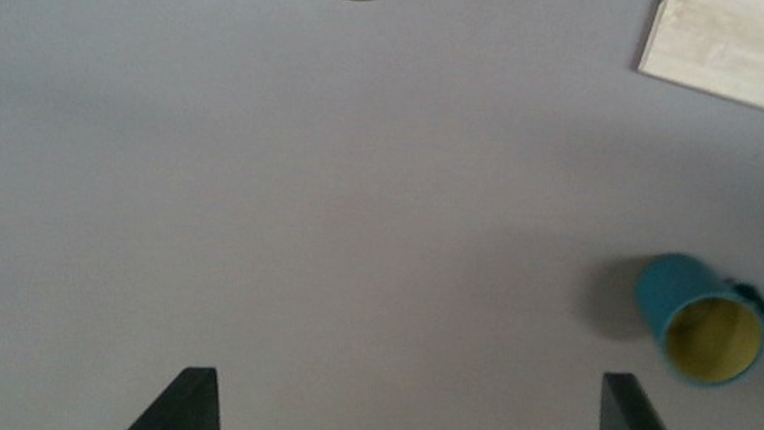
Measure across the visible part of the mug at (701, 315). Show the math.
Real size ≈ 11.6 cm
Edges: (649, 265), (752, 363)
Apparent size = √((752 - 649)² + (363 - 265)²) = 142 px
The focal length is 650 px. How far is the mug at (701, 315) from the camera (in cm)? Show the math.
Depth = focal length · real size / apparent size = 650 · 11.6 / 142 = 53.1 cm
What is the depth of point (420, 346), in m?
0.622
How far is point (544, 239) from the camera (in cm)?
59.7
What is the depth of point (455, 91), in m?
0.570
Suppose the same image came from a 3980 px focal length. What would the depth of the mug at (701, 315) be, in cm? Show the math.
Depth = focal length · real size / apparent size = 3980 · 11.6 / 142 = 325.1 cm
